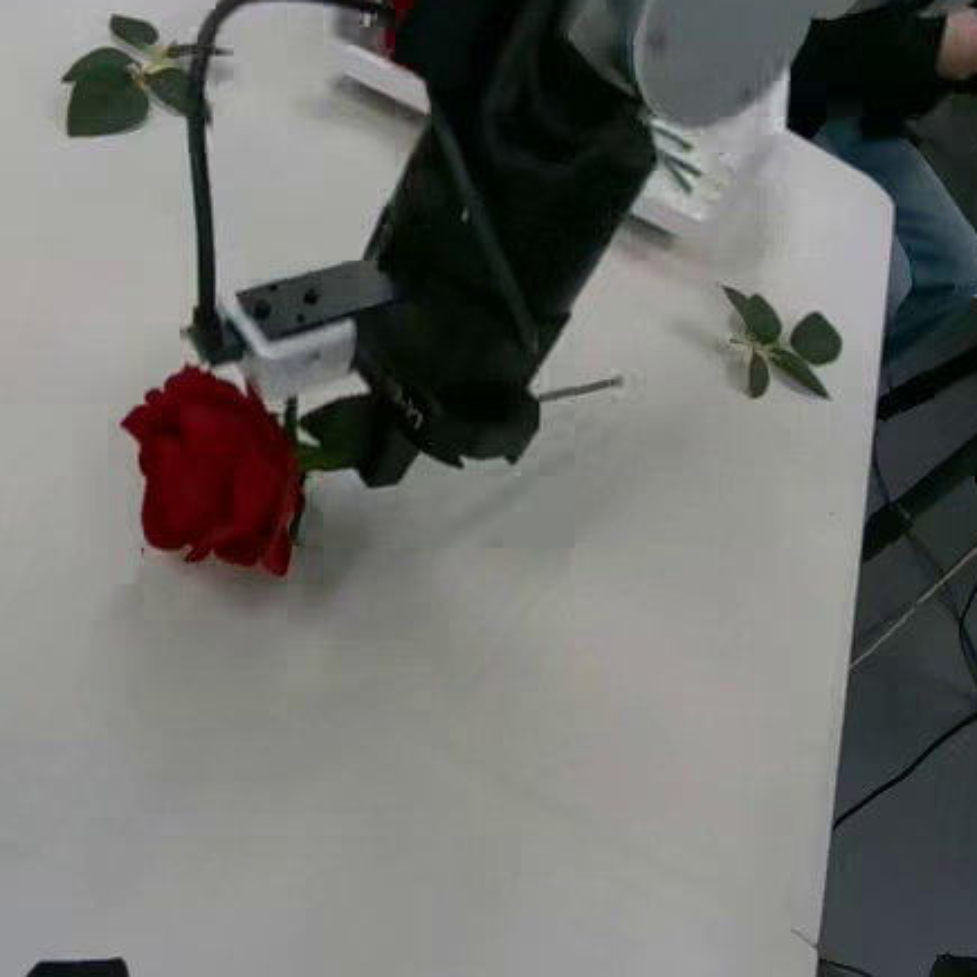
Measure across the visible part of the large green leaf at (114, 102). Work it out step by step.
Actual size ≈ 4.9 cm
Edges: (70, 102), (147, 102)
Size in the image = 147 − 70 = 77 px
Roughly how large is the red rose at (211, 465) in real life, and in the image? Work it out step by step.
Actual size ≈ 7.7 cm
Edges: (196, 561), (224, 383)
Size in the image = √((224 − 196)² + (561 − 383)²) = 180 px
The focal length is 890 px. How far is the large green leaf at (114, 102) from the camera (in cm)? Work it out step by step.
Depth = focal length × actual size / size in the image = 890 × 4.9 / 77 = 56.6 cm
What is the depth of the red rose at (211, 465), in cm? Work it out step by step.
Depth = focal length × actual size / size in the image = 890 × 7.7 / 180 = 38.1 cm
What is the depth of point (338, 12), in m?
0.67
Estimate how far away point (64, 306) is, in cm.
47.8
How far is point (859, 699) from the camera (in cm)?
161.0
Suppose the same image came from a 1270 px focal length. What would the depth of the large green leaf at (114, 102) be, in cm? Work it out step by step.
Depth = focal length × actual size / size in the image = 1270 × 4.9 / 77 = 80.8 cm
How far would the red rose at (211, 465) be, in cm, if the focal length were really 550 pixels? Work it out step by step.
Depth = focal length × actual size / size in the image = 550 × 7.7 / 180 = 23.5 cm
